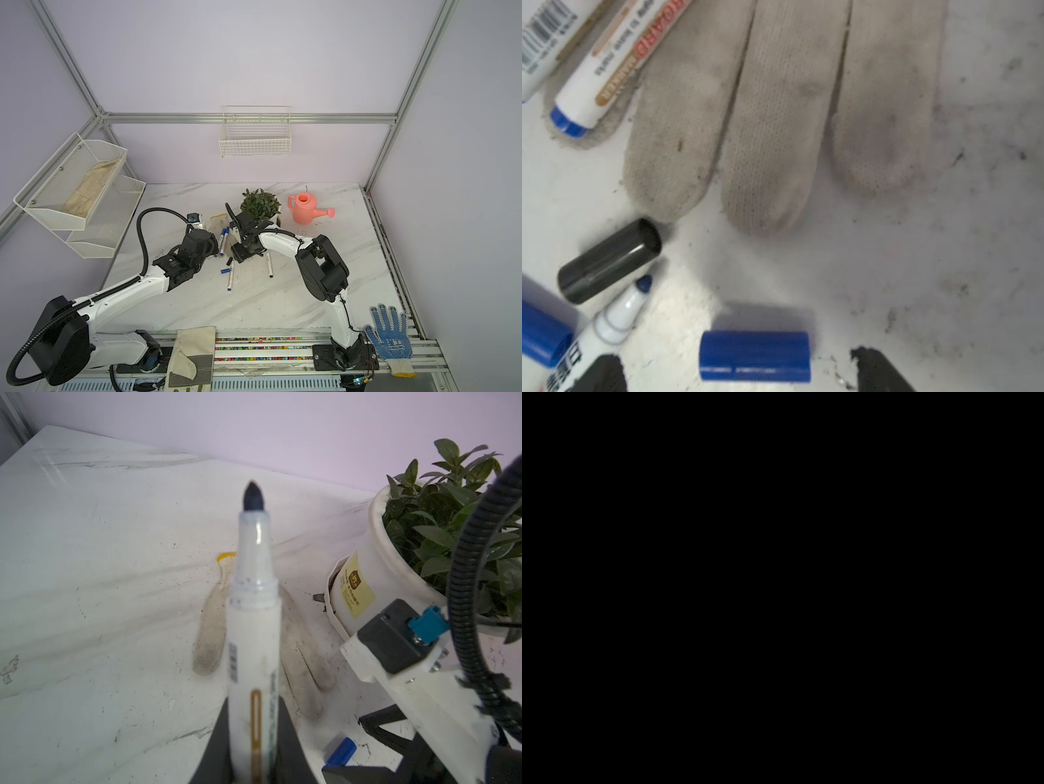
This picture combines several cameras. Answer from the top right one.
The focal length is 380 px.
Tip to tip, the blue cap at 753,356 measures about 0.03 meters.
The range from the camera to the blue cap at 753,356 is 0.11 meters.
